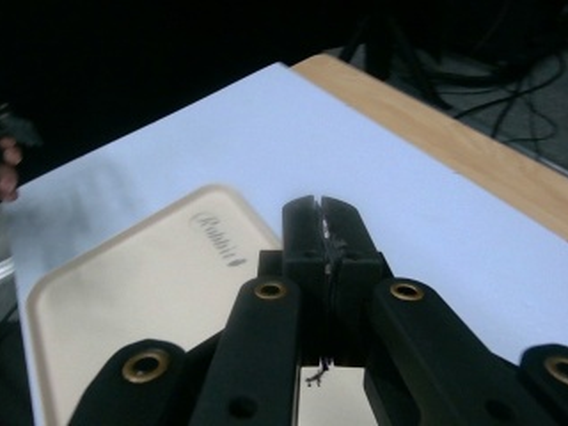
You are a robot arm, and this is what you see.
Q: Along the camera's viewing axis, how much farther is the spot at pixel (467, 80) than the spot at pixel (474, 174)? [centimeters] Reply in plain English.
A: Roughly 109.0 centimeters.
Q: Along the camera's viewing axis, how much farther is the spot at pixel (233, 103) than the spot at pixel (96, 236)? [centimeters] Reply in plain English.
A: Roughly 15.0 centimeters.
Q: Along the camera's viewing axis, how much farther is the spot at pixel (109, 45) than the spot at pixel (222, 217)? [centimeters] Reply in plain English.
A: Roughly 43.1 centimeters.
Q: Find the distance between the spot at pixel (252, 203) and the camera. [centimeters] Reply in plain English.
A: About 47.7 centimeters.
